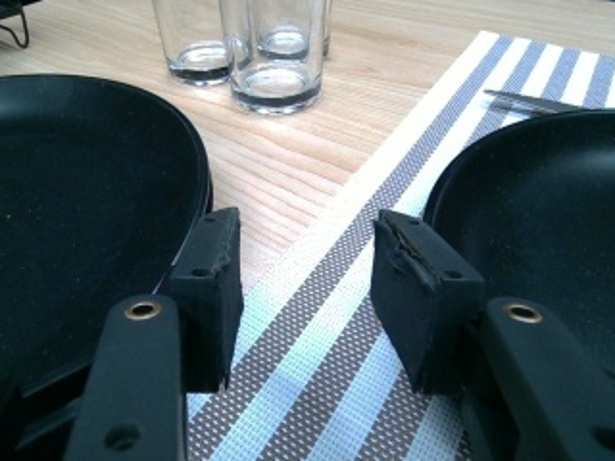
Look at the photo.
Query: How far is the surface at (487,337) from where the picture was taken? Roughly is fine.
Result: 7cm
Query: From where this photo was taken, how far away is the surface at (108,273)? Roughly is fine.
Result: 14cm
Query: Find which of the surface at (604,91) and the surface at (264,281) lies farther from the camera.
Result: the surface at (604,91)
Query: The surface at (452,344) or the surface at (469,62): which one is nearer the camera?
Result: the surface at (452,344)
Query: Need depth of the surface at (79,24) from the camera. Roughly is fine.
Result: 37cm
